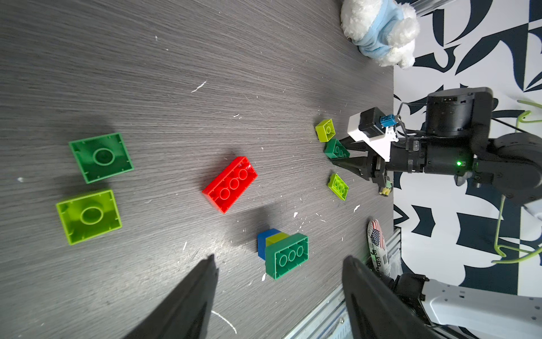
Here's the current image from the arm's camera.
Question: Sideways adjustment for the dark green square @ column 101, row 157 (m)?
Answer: 0.143 m left

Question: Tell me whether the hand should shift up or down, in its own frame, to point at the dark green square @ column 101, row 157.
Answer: up

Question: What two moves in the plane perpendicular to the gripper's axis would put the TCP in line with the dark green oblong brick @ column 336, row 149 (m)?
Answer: 0.124 m right and 0.062 m down

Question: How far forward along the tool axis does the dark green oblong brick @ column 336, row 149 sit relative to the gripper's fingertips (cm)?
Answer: 29.2 cm

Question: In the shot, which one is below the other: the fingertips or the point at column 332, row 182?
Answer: the fingertips

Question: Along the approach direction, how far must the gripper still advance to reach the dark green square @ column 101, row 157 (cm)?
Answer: 7.8 cm

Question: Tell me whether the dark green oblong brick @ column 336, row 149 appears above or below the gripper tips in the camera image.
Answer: above

